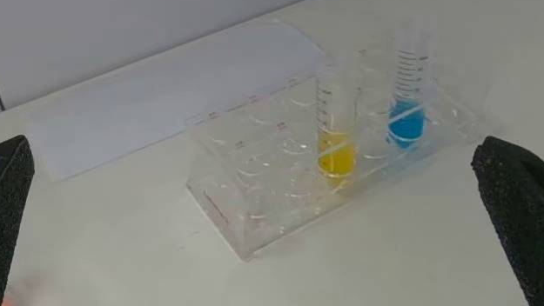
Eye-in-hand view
Prompt: Does the point at (63,23) fall at a range of less than 30 cm from the camera? Answer yes or no.
Response: no

Prompt: The point at (189,36) — depth?
Response: 59.8 cm

Prompt: Looking at this photo, what's the depth of the rack at pixel (250,149)?
Response: 49.6 cm

Prompt: I want to know how far the point at (376,182) is from the rack at pixel (250,149).
Response: 11.1 cm

Prompt: For the point at (376,182) and the point at (172,1), which is farther from the camera?
Response: the point at (172,1)

Prompt: How far away from the viewer does the point at (450,272) sit?
Response: 42.9 cm

Prompt: the depth at the point at (124,141)?
Response: 49.4 cm

